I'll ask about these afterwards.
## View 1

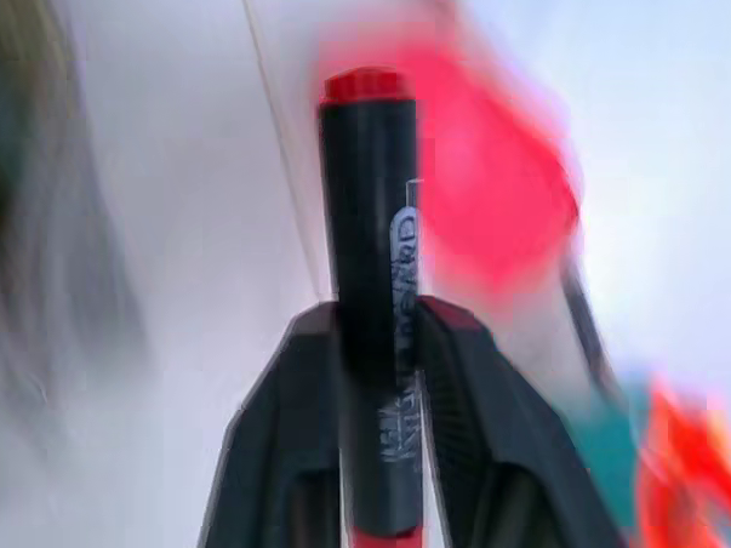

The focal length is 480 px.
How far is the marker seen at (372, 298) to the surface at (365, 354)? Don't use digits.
one centimetre
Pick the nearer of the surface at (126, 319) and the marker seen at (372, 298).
the marker seen at (372, 298)
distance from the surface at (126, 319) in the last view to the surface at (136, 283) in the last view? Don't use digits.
two centimetres
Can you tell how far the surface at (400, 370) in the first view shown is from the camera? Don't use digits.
ten centimetres
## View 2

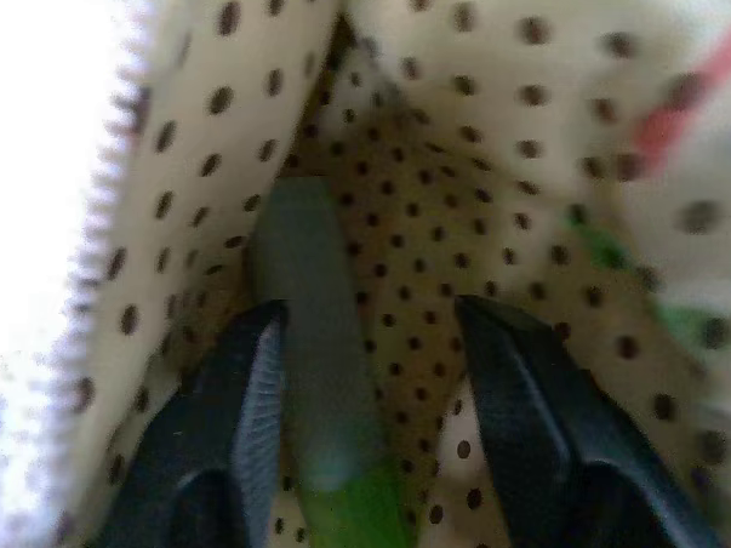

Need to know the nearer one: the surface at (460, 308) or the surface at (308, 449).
the surface at (460, 308)
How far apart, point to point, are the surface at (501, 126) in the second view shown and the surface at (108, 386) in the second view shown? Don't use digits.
seven centimetres
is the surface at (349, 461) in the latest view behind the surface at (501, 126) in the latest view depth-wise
yes
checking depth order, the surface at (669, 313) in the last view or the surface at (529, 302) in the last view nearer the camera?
the surface at (669, 313) in the last view
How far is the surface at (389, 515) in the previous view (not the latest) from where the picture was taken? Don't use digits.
eleven centimetres
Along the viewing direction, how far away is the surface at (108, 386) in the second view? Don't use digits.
six centimetres
